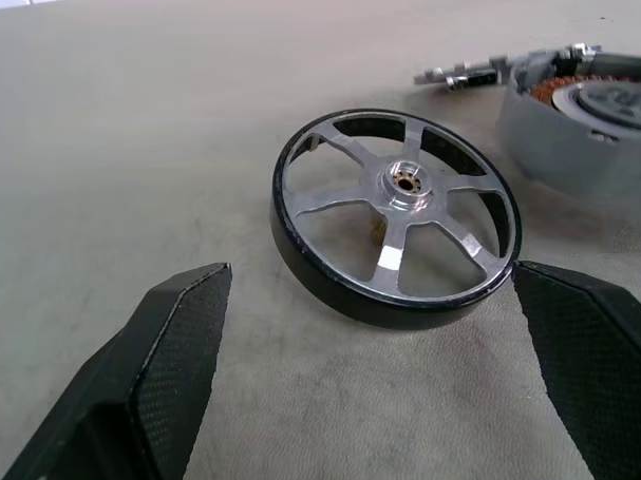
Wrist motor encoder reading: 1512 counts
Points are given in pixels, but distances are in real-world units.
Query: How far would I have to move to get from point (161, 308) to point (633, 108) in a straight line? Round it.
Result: Approximately 6 inches
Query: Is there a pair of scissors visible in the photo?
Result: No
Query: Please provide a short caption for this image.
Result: Spoked metal wheel between black gripper jaws
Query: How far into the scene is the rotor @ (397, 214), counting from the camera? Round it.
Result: Approximately 4 inches
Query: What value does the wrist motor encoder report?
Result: 1512 counts
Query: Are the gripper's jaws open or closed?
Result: Open
